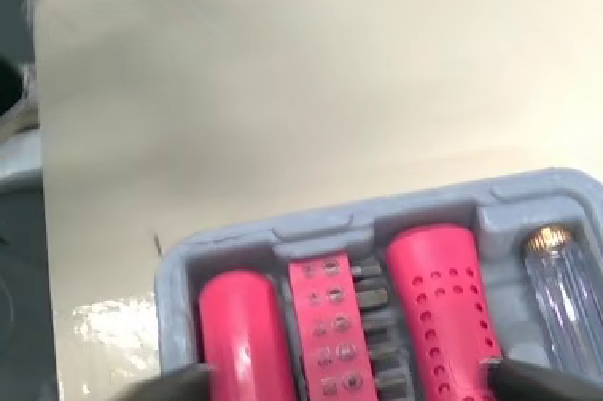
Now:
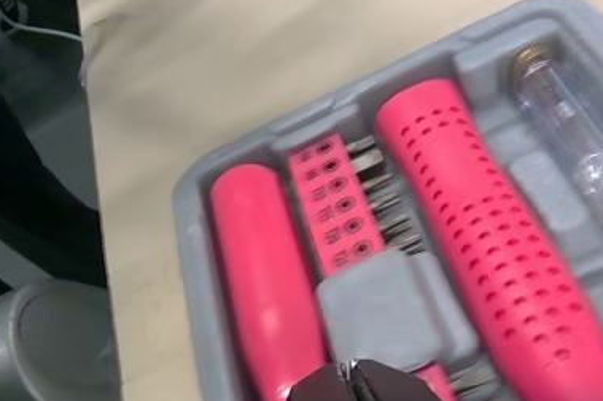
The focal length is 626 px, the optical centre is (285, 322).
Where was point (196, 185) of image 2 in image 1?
[184, 269]
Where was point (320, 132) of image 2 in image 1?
[328, 250]
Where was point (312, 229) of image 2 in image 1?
[306, 364]
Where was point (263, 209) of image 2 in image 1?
[259, 336]
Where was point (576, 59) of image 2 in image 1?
[591, 258]
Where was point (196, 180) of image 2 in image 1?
[184, 262]
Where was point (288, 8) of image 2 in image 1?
[291, 24]
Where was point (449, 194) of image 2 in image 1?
[451, 376]
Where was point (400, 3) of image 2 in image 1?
[417, 76]
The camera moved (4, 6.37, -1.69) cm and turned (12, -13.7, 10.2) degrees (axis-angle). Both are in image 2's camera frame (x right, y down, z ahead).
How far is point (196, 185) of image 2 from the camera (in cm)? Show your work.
Match in image 1: (184, 269)
Lens distortion: small
Without the rotation = (184, 269) rotated by (-12, 13.7, -10.2) degrees = (338, 406)
Parallax in y = 406 - 185 = 221 px
Pixels from centre = 406 - 322 = 84 px
Depth = (focal length * move down - pixels from centre * move ahead) / parallax = (626 * 6.37 - 84 * (-1.69)) / 221 = (3987.62 - (-141.96)) / 221 = 4129.58 / 221 = 18.7 cm
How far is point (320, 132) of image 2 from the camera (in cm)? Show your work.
Match in image 1: (328, 250)
Lens distortion: small
Without the rotation = (328, 250) rotated by (-12, 13.7, -10.2) degrees = (481, 361)
Parallax in y = 361 - 132 = 229 px
Pixels from centre = 361 - 322 = 39 px
Depth = (focal length * move down - pixels from centre * move ahead) / parallax = (626 * 6.37 - 39 * (-1.69)) / 229 = (3987.62 - (-65.91)) / 229 = 4053.53 / 229 = 17.7 cm
